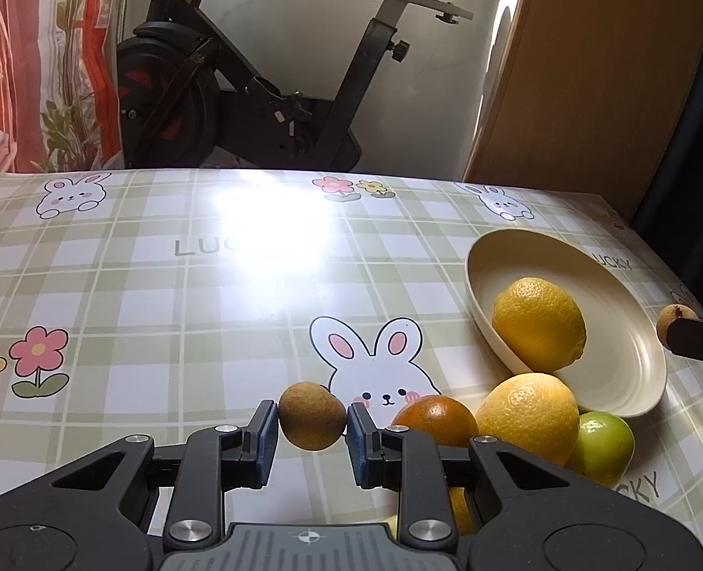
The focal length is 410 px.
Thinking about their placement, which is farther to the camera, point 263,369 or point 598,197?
point 598,197

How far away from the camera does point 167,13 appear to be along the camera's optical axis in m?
0.797

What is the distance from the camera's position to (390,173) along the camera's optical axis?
4.339 feet

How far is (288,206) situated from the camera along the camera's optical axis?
13.42 inches

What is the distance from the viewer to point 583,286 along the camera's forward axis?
333mm

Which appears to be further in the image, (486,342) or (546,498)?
(486,342)

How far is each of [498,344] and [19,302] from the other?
0.309m

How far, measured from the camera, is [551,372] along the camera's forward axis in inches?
9.11

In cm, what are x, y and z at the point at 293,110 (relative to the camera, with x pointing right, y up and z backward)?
(-10.7, 34.9, -75.1)

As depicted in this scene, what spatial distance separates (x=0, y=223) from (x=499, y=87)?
25.47 inches

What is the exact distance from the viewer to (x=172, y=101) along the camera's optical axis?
920 mm

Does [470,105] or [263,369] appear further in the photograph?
[470,105]

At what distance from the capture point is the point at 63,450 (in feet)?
0.483

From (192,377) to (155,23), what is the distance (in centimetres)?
104.5

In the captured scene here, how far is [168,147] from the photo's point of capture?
103.0 cm

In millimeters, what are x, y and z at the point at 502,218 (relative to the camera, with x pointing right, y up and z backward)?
(161, 73, -410)

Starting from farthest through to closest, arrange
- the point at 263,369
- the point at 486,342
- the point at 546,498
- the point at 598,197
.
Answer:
the point at 598,197, the point at 486,342, the point at 263,369, the point at 546,498

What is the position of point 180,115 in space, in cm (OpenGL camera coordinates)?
(-44.8, 46.9, -96.4)

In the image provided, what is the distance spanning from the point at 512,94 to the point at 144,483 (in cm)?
63.8

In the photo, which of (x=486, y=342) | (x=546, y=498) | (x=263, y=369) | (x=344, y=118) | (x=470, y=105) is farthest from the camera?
(x=470, y=105)

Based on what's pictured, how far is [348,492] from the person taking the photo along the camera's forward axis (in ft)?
0.559

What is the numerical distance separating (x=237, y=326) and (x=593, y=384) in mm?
249

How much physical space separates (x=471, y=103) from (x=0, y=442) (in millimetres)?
1304
